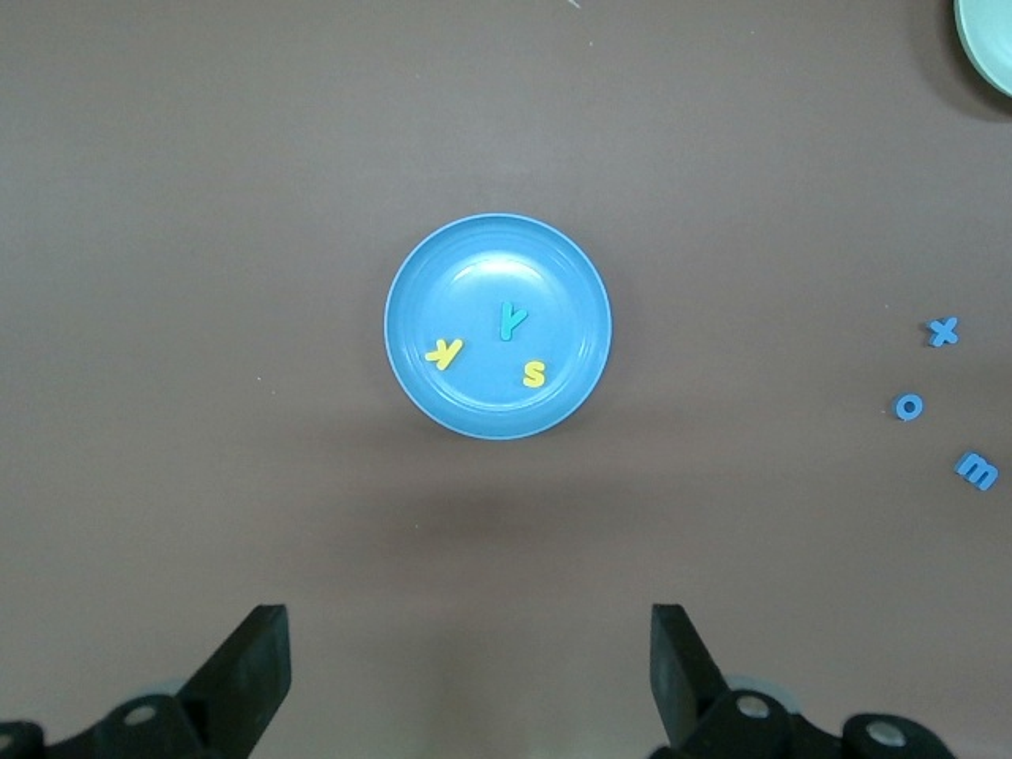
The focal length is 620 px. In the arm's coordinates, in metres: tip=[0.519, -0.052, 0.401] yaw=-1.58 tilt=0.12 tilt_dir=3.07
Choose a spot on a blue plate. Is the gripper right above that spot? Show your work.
Blue plate: pixel (497, 304)
Spot straight below the gripper: (502, 364)
Error right in the picture ~ -0.003 m
Error up in the picture ~ 0.054 m
Picture right, in the arm's axes = (cos(yaw), sin(yaw)) = (cos(-1.58), sin(-1.58)) = (-0.009, -1.000)
Picture up, in the arm's axes = (-sin(yaw), cos(yaw)) = (1.000, -0.009)
Move = error right * picture right + error up * picture up = -0.003 * (-0.009, -1.000) + 0.054 * (1.000, -0.009) = (0.054, 0.003) m
Target = tip + move = (0.519, -0.052) + (0.054, 0.003) = (0.573, -0.049) m
Distance to move = sqrt(0.054**2 + 0.003**2) = 0.054 m
Lined up (within 0.02 m)? 0.054 >= 0.02, so no
